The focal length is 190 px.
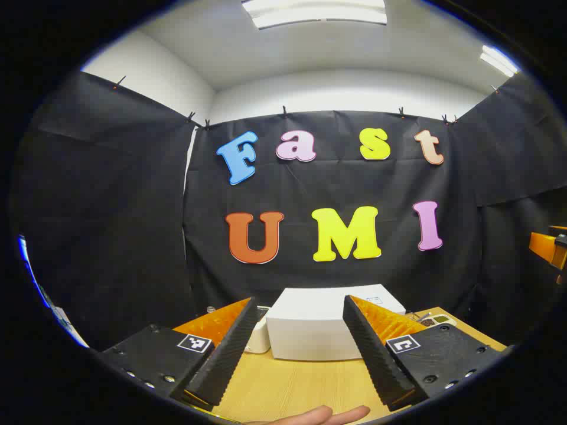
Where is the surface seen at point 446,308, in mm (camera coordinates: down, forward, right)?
(604, 602, 871)

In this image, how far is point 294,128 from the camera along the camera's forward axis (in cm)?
99.2

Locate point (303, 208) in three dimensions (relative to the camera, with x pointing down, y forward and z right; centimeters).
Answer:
(-2.1, 91.3, 9.9)

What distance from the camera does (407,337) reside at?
5.9 cm

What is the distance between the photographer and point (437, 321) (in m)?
0.448

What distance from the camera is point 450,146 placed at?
2.499ft

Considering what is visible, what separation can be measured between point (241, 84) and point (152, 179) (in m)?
1.693

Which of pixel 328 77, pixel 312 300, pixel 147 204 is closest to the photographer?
pixel 312 300

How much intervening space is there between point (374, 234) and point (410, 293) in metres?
0.413

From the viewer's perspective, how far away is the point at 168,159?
856mm

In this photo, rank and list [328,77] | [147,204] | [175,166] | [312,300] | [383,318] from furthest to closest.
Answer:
[328,77]
[175,166]
[147,204]
[312,300]
[383,318]

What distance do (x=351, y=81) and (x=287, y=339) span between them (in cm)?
195.5

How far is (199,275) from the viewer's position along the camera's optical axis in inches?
35.63

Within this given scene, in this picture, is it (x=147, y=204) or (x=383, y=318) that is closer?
(x=383, y=318)

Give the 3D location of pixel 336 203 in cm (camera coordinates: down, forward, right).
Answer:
(-4.8, 89.3, 26.0)

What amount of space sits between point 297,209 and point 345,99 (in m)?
1.027

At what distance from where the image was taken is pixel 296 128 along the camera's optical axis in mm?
991

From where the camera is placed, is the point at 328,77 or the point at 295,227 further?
the point at 328,77

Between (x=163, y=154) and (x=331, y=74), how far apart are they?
1.692 meters

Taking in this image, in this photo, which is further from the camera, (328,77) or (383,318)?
(328,77)

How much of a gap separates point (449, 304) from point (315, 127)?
1392 millimetres

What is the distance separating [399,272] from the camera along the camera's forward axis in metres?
0.748

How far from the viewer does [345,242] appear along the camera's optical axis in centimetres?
84.6
